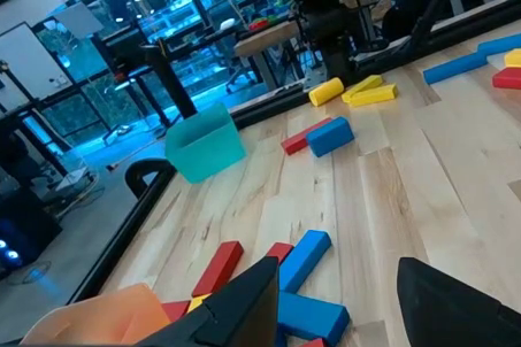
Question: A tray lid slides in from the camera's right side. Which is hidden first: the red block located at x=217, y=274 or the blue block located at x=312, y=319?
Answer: the blue block

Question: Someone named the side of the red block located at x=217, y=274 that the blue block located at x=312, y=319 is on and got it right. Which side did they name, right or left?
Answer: right

